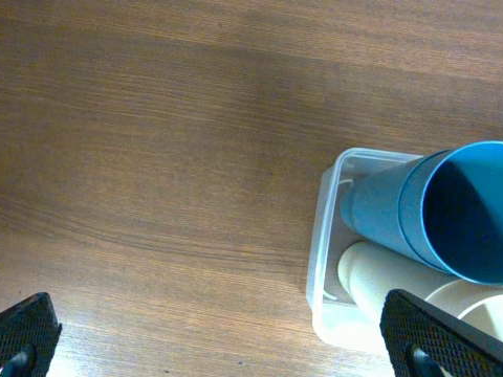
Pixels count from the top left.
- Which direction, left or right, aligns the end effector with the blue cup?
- Right.
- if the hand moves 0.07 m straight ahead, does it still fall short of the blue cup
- Yes.
